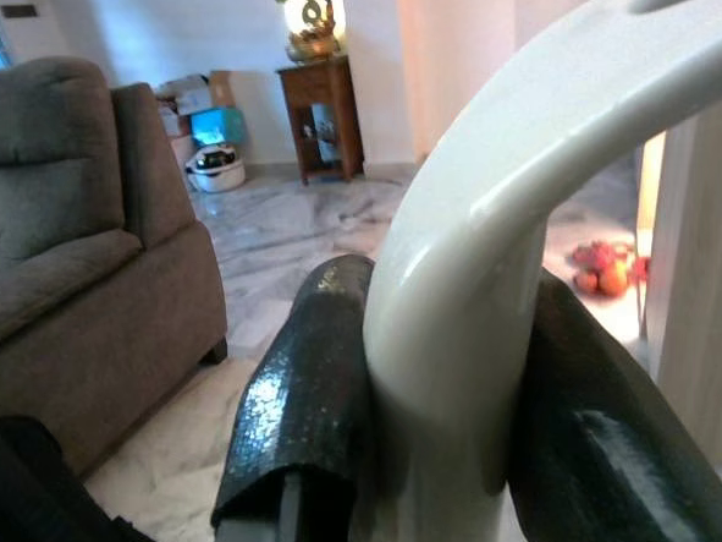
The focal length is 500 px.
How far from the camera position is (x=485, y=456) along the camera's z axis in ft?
0.219

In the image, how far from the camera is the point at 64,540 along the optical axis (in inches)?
33.52

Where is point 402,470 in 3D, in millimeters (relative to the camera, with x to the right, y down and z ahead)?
(6, 27, 67)

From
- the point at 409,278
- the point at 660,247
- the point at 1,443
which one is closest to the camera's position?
the point at 409,278

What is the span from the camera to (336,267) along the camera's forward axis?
3.15 inches

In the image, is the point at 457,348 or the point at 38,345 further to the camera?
the point at 38,345

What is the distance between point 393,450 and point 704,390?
1.025 metres

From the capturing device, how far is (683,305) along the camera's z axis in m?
0.827

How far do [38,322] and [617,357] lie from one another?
3.505 ft

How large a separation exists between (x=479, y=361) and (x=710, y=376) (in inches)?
39.75

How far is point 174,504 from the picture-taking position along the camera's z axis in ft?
3.461

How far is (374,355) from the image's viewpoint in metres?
0.060

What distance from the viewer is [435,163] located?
6.5cm

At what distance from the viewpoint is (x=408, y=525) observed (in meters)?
0.074

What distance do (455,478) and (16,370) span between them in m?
1.042

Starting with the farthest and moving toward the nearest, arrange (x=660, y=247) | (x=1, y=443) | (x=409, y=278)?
(x=660, y=247) → (x=1, y=443) → (x=409, y=278)

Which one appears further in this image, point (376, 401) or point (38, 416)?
point (38, 416)

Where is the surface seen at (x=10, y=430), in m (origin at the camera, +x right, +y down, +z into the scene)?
(-0.614, 0.278, 0.859)

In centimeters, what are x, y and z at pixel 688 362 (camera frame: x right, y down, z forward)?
(56.9, 15.9, 86.5)

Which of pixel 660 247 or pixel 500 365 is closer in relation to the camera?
pixel 500 365

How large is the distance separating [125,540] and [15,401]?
1.073 ft

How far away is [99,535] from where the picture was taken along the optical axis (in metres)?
0.896

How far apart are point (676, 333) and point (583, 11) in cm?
94.3
